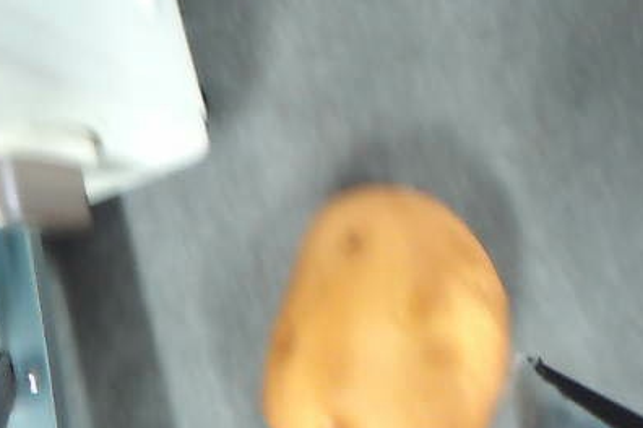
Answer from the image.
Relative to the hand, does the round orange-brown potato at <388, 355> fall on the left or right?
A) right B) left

A

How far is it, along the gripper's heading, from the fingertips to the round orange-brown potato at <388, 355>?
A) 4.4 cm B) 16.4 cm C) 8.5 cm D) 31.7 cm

A

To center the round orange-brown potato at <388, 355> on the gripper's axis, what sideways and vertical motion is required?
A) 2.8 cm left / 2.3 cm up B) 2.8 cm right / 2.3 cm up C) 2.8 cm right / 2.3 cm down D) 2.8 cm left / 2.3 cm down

C

